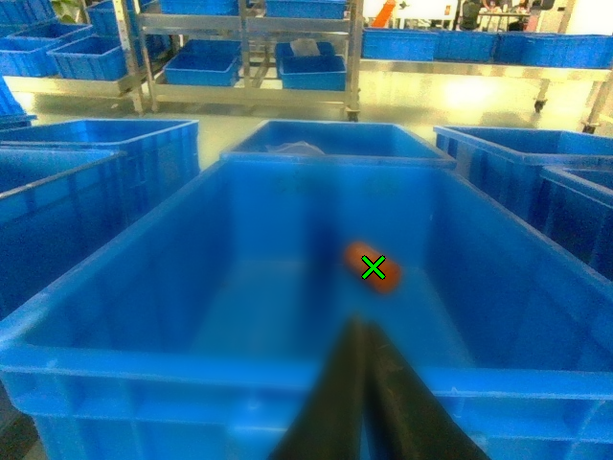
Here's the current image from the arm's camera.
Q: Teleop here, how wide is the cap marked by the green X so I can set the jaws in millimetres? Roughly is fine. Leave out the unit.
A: 44
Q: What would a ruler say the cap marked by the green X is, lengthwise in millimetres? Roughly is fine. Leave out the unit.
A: 89
